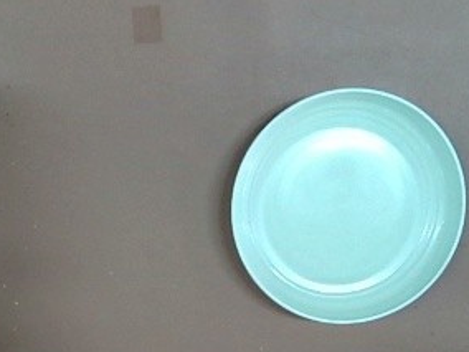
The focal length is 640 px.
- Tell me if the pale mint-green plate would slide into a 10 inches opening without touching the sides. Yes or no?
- yes
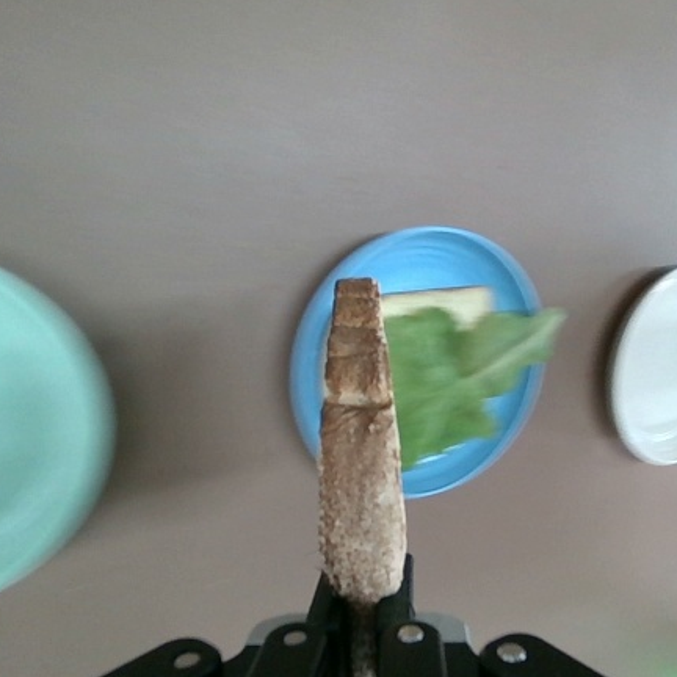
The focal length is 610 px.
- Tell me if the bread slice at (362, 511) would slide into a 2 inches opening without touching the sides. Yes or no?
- yes
